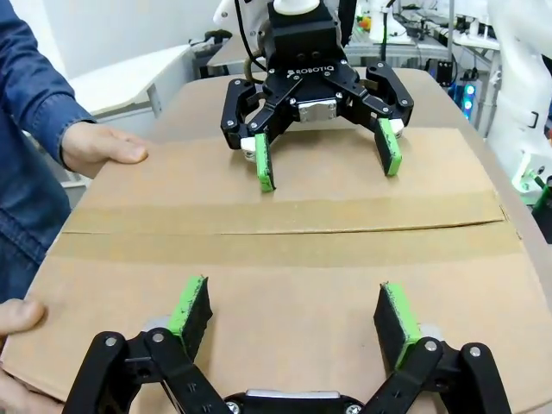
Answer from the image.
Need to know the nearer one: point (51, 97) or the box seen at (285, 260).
The box seen at (285, 260) is closest.

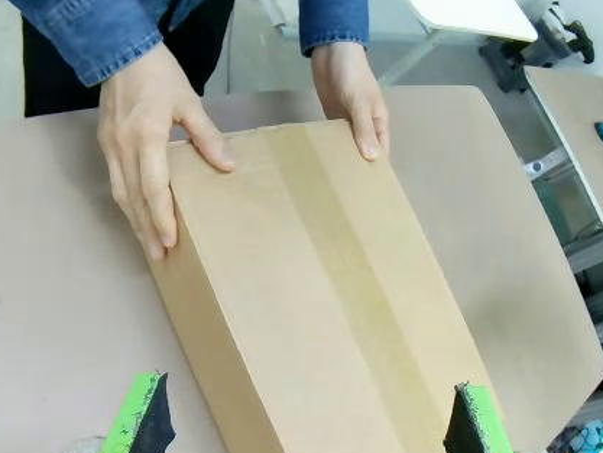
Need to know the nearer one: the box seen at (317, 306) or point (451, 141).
The box seen at (317, 306) is closest.

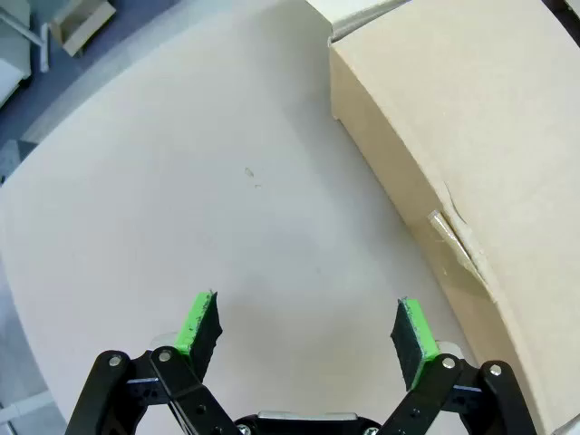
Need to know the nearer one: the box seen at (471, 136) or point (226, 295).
The box seen at (471, 136) is closest.

